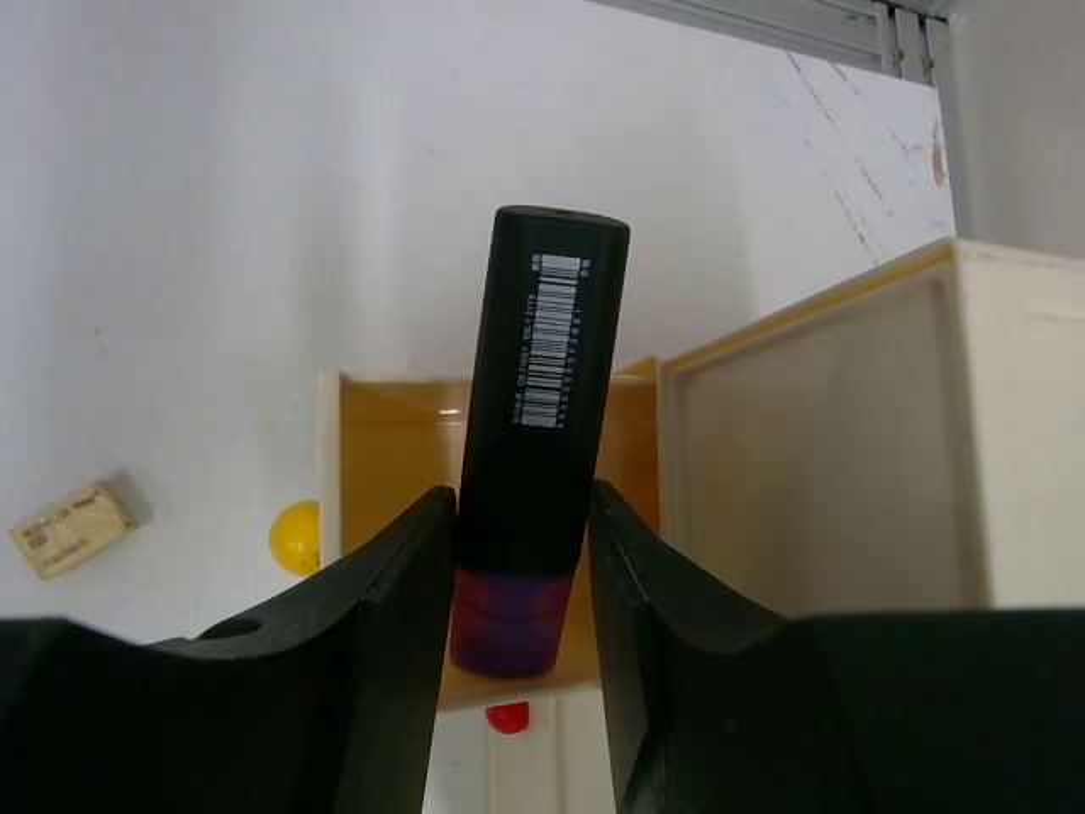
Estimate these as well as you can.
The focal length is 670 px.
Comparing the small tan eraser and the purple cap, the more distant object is the small tan eraser.
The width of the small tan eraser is 0.023 meters.
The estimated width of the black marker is 0.026 meters.
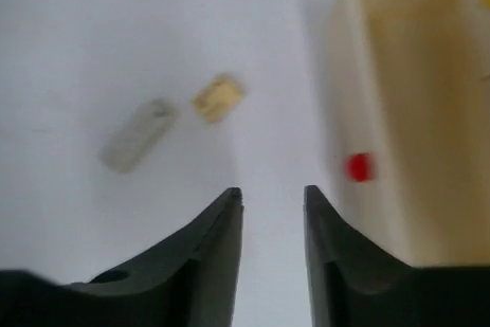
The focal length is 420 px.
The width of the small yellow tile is 0.034 meters.
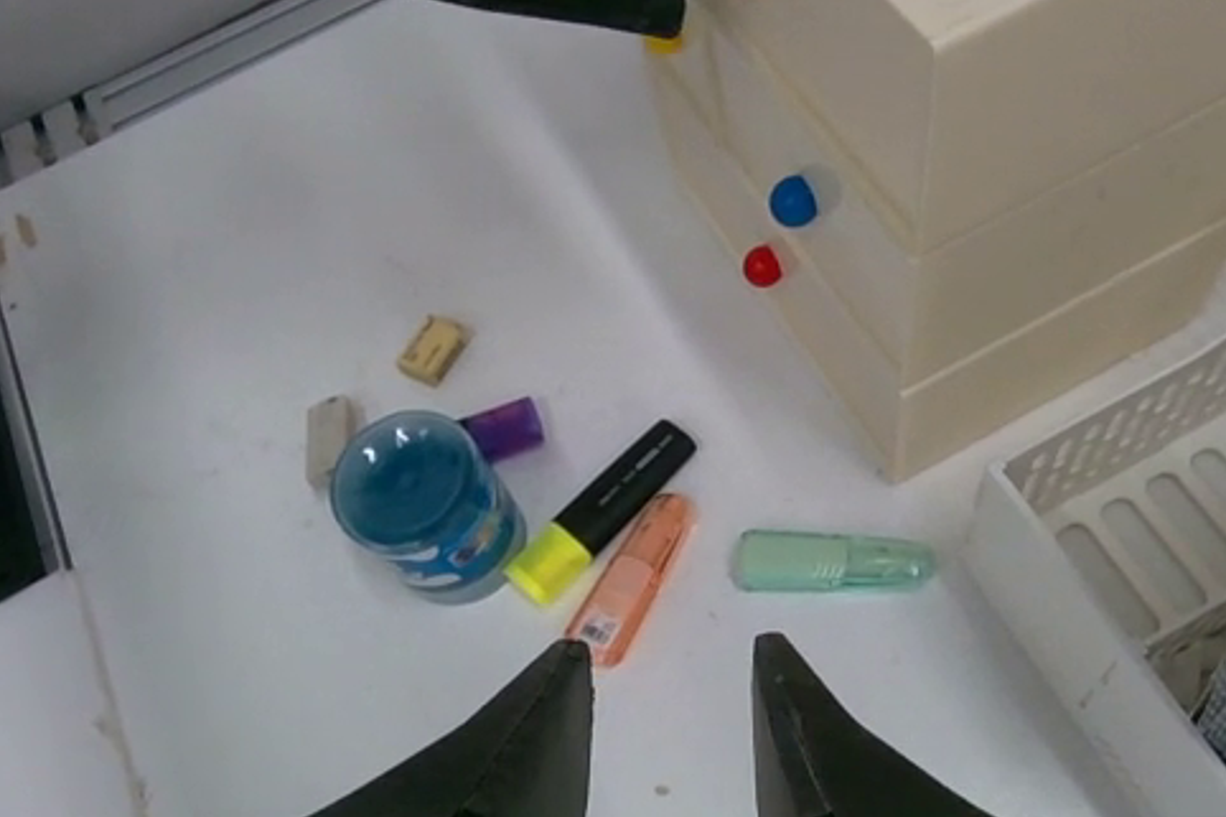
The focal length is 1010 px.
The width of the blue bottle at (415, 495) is 0.056 meters.
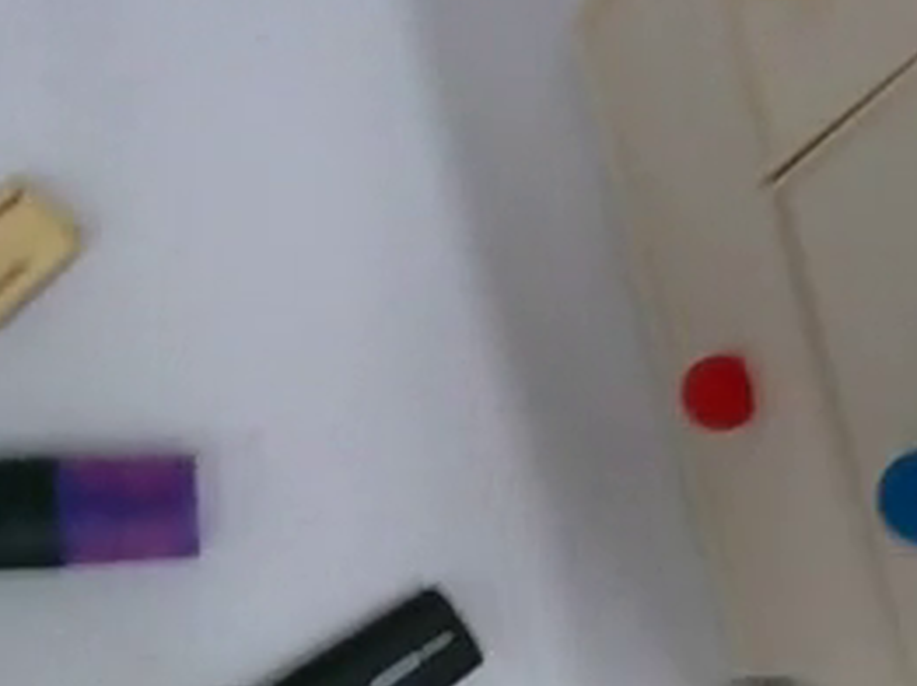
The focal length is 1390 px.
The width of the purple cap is 0.031 meters.
